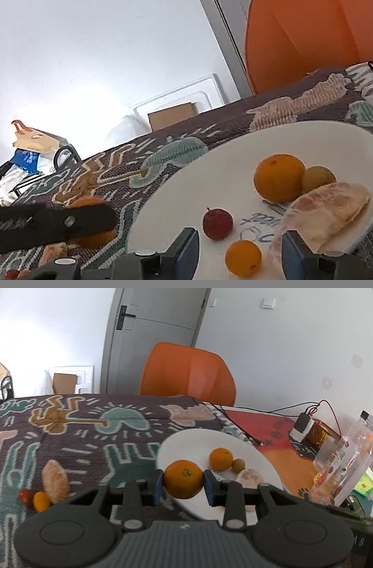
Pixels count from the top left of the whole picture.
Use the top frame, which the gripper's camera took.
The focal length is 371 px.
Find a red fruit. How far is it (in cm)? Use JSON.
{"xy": [216, 223], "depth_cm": 28.4}
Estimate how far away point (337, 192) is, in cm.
25.0
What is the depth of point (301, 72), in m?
0.76
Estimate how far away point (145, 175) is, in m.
0.47
